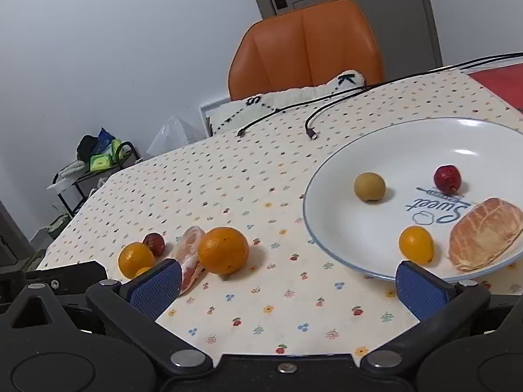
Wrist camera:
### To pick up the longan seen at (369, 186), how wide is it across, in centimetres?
2.9

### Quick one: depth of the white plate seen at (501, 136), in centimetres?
25.6

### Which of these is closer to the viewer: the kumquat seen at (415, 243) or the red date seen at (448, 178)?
kumquat

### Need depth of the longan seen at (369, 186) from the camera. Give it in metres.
0.279

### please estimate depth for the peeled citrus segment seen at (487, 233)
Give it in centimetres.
19.1

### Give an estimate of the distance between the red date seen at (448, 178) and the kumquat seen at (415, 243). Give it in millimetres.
76

